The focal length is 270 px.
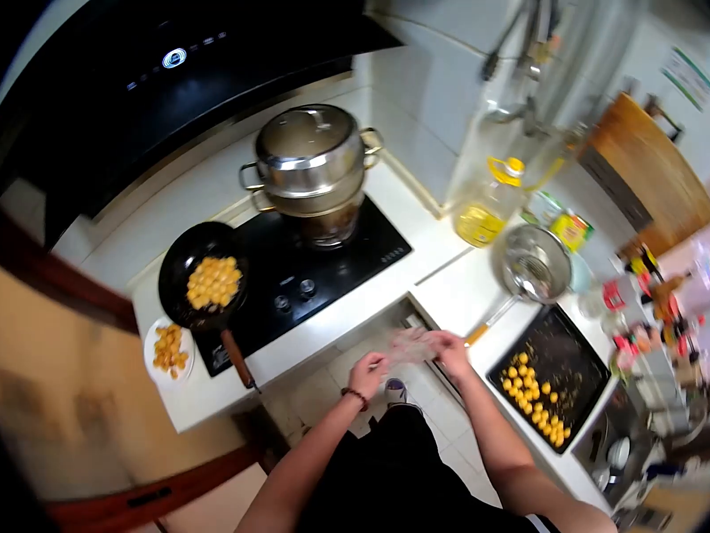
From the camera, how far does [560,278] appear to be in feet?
2.370

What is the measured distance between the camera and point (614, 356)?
2.023 ft

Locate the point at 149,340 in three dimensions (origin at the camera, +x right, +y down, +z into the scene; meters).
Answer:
(-0.754, 0.269, 0.754)

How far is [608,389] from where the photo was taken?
567 mm

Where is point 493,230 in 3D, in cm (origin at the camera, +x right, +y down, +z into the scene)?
(42.1, -11.1, 75.5)

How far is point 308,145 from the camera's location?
0.569 metres

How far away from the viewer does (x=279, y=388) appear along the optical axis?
1.316 m

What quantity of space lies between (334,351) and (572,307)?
1.106 meters

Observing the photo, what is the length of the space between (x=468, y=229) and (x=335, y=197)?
1.563ft

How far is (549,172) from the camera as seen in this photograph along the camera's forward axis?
2.336 ft

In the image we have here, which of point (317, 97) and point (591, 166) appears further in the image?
point (317, 97)

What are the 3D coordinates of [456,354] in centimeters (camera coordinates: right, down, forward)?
(20.7, 18.5, 51.7)

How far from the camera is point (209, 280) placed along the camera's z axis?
0.748 meters

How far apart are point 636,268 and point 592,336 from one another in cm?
30.6

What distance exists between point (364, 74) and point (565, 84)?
636 millimetres

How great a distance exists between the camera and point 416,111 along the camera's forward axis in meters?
0.677

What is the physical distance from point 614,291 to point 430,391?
1.112 meters

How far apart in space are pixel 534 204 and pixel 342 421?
0.931 m

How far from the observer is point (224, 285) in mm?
751
